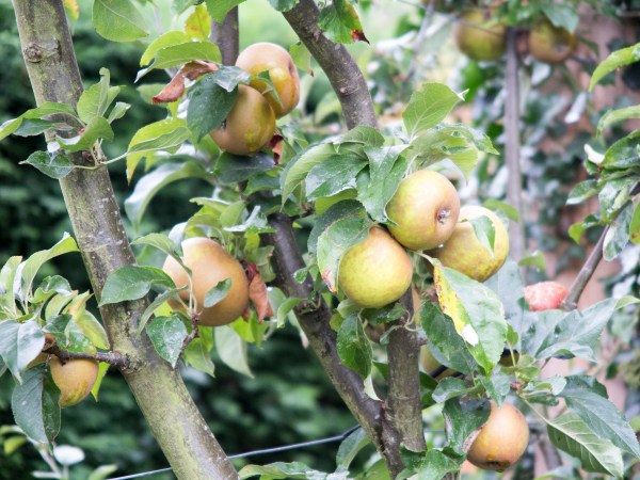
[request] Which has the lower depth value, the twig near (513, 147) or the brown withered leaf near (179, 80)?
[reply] The brown withered leaf
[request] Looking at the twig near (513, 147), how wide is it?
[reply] About 2.0 centimeters
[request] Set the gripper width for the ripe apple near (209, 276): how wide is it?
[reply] About 7.7 centimeters
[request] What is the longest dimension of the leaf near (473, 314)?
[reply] About 8.5 centimeters
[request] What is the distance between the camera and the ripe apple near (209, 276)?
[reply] About 104.2 centimeters
